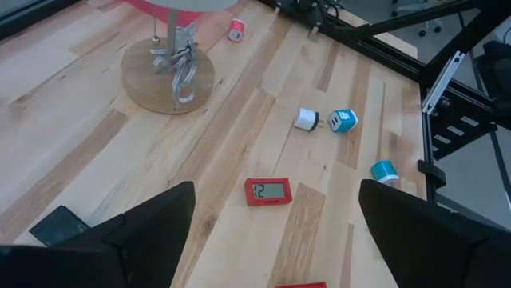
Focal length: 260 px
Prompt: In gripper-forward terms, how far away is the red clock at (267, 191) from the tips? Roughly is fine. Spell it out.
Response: Twenty-two centimetres.

